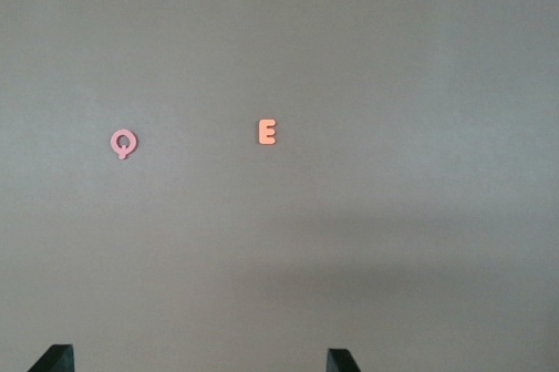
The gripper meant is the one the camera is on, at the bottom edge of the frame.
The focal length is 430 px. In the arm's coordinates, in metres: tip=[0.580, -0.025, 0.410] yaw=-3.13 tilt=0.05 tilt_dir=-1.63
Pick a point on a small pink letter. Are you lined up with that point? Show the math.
Small pink letter: pixel (122, 133)
Going straight down, the gripper lands at: (220, 241)
Gap right in the picture ≈ -0.125 m
Gap up in the picture ≈ 0.146 m
Picture right, in the arm's axes = (cos(yaw), sin(yaw)) = (cos(-3.13), sin(-3.13)) = (-1.000, -0.012)
Picture up, in the arm's axes = (-sin(yaw), cos(yaw)) = (0.012, -1.000)
Move = gap right × picture right + gap up × picture up = -0.125 × (-1.000, -0.012) + 0.146 × (0.012, -1.000) = (0.127, -0.144) m
Goal = tip + move = (0.580, -0.025) + (0.127, -0.144) = (0.707, -0.169) m
Distance to move = √(0.127² + (-0.144)²) = 0.192 m
Lined up (within 0.02 m)? 0.192 ≥ 0.02, so no
